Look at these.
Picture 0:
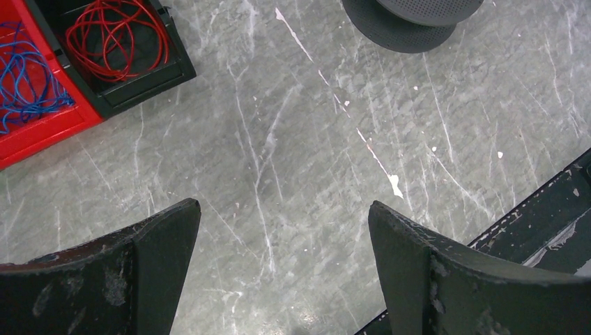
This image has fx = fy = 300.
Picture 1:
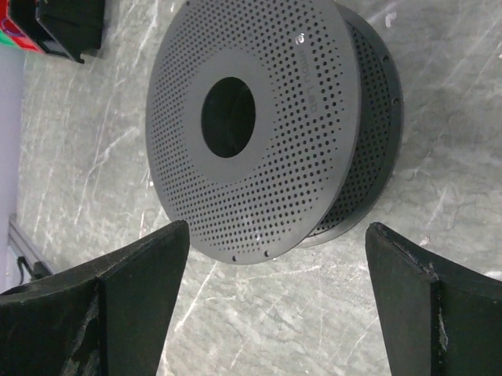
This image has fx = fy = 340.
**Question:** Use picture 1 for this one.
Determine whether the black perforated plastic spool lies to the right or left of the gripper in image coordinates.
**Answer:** Right.

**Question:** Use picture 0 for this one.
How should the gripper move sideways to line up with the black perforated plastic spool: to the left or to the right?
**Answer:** Right.

